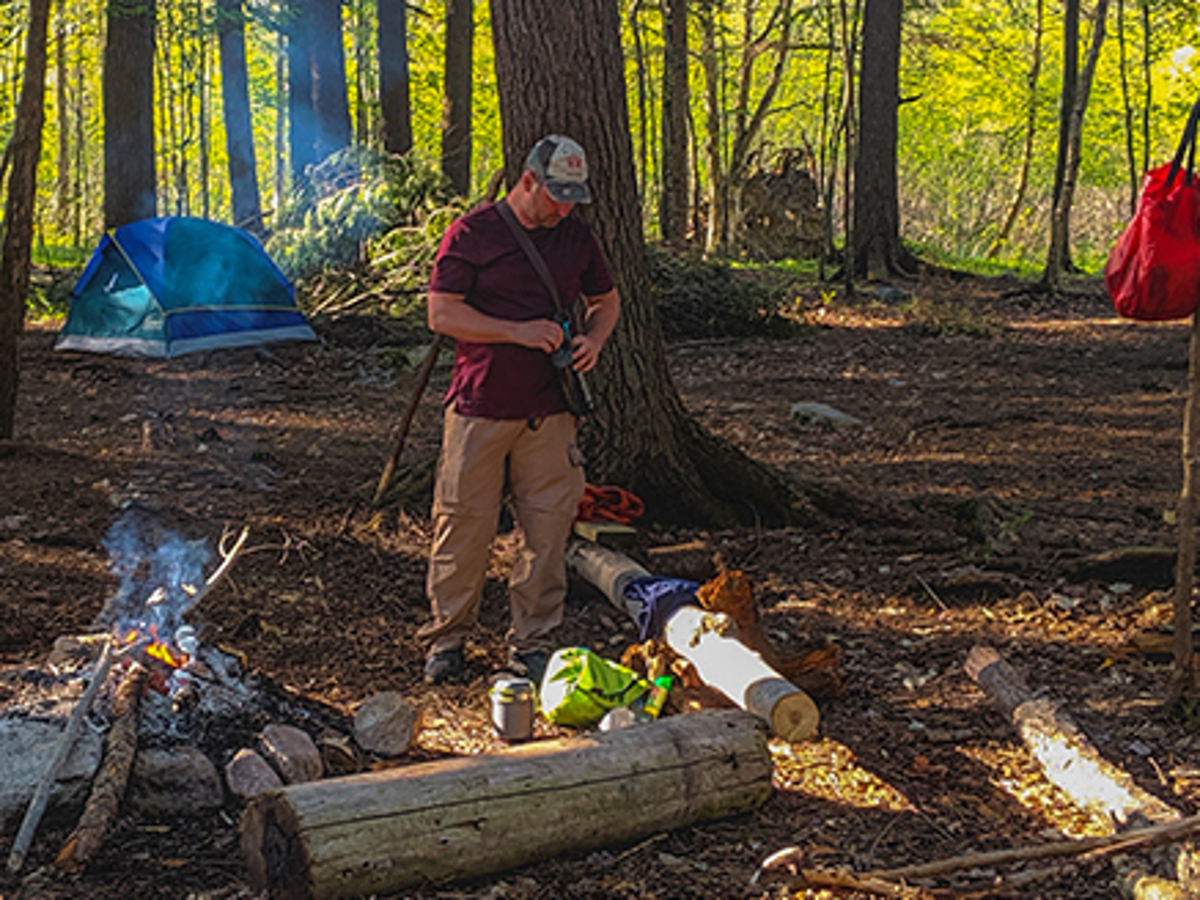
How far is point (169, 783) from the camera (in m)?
5.184
